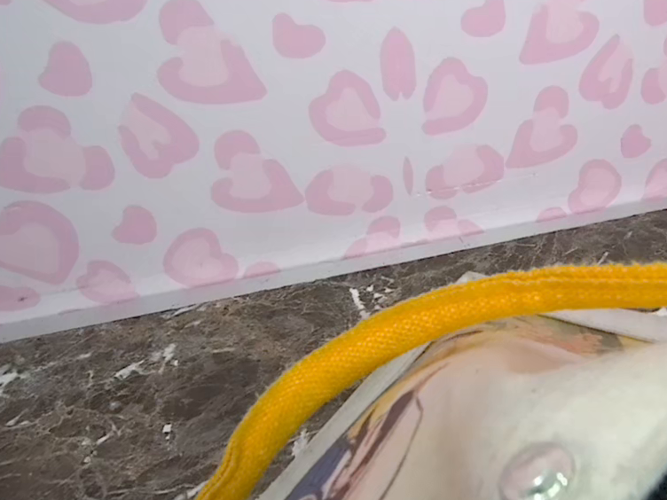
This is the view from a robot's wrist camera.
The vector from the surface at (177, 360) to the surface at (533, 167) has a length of 34.2 centimeters.
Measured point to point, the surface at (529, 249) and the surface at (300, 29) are 25.8 centimeters apart.
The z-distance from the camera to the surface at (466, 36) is 47.0 centimeters.
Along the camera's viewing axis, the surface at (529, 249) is 52.7 centimeters out.
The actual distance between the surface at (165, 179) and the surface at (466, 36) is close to 26.2 centimeters.
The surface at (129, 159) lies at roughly 51.9 centimeters from the camera.
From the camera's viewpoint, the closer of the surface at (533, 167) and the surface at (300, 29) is the surface at (300, 29).
